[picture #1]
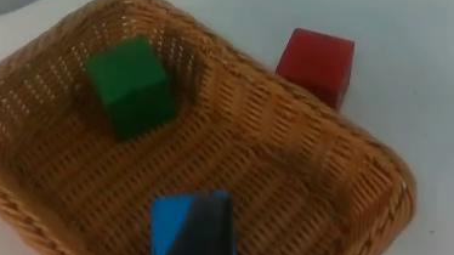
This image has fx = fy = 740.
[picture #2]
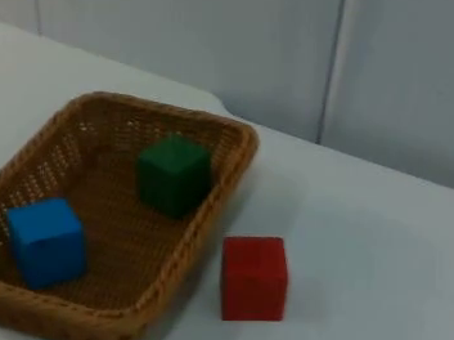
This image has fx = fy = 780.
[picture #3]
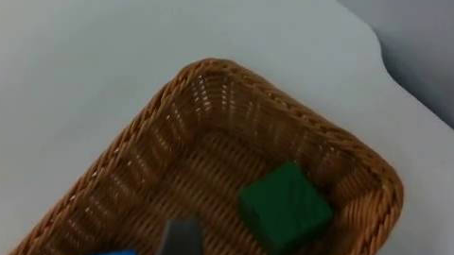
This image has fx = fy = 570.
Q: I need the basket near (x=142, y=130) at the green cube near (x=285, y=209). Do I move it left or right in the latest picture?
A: right
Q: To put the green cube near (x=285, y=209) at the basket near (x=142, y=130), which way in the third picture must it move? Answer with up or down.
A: up
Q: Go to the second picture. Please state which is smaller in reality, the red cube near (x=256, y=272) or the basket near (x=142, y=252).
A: red cube
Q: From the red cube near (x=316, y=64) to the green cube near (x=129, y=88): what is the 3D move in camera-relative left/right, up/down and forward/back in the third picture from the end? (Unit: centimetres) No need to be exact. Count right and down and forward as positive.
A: (-14, 2, -2)
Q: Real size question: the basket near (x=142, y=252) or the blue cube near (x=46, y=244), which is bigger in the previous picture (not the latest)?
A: basket
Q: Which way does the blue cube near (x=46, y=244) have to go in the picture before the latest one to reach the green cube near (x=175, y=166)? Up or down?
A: up
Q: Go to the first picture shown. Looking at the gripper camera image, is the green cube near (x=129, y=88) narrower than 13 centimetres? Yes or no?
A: Yes
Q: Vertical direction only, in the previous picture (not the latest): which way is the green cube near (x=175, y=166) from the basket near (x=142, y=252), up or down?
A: up
